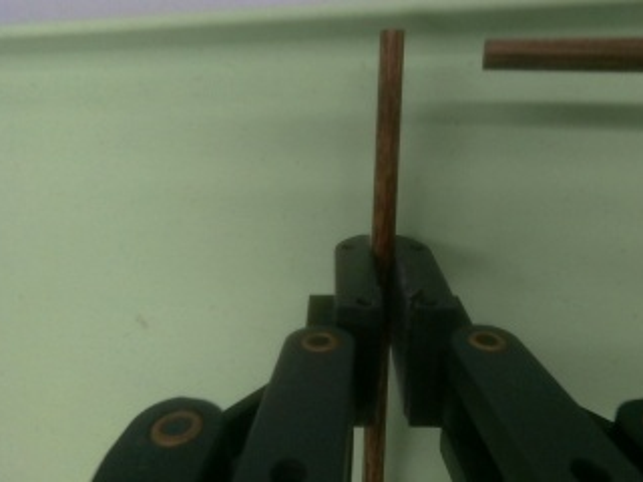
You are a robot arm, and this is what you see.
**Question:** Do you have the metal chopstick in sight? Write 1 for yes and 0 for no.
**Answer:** 0

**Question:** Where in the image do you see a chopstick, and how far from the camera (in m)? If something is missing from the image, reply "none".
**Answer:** 382,141, 0.09 metres

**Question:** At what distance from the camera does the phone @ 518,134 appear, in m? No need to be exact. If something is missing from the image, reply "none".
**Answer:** none

